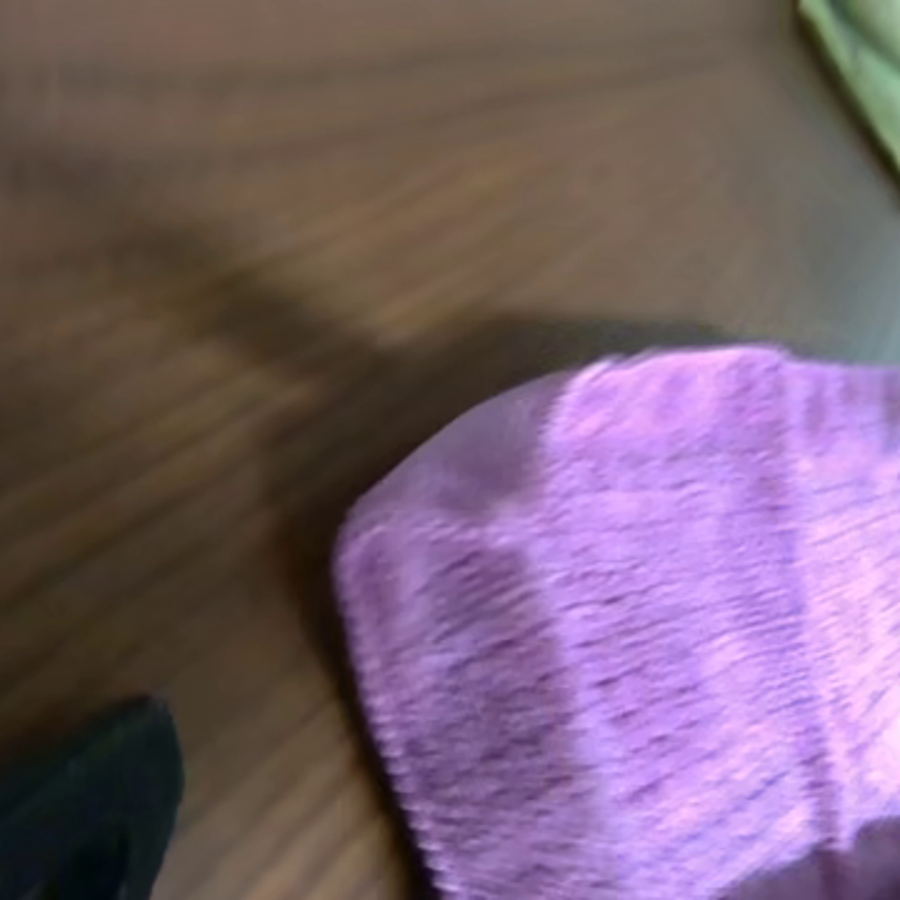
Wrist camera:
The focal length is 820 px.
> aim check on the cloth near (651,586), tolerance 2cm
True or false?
False.
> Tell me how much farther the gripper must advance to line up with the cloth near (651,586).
The cloth near (651,586) is 8cm ahead.
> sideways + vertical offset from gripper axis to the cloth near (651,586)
Shift 3cm right and 4cm down.
